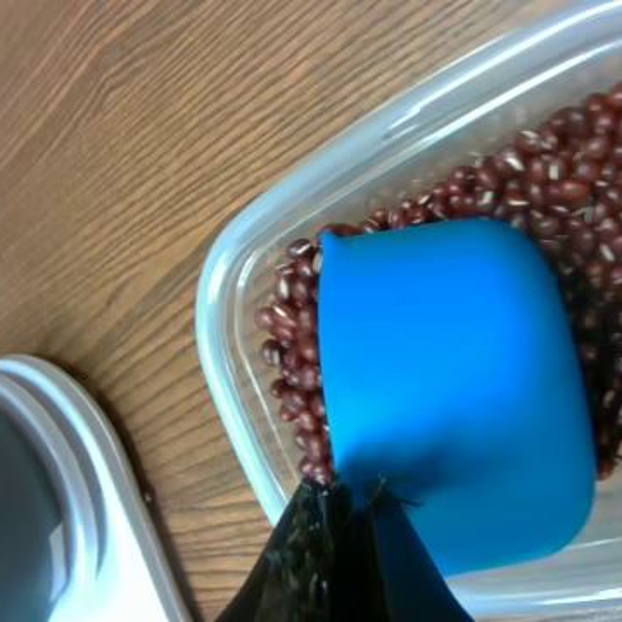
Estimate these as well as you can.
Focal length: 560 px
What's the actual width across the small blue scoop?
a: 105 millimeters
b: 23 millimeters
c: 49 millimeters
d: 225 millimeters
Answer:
c: 49 millimeters
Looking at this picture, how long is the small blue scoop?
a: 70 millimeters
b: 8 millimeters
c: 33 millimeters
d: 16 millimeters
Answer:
a: 70 millimeters
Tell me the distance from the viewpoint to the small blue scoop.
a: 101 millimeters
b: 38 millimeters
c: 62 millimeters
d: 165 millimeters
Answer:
a: 101 millimeters
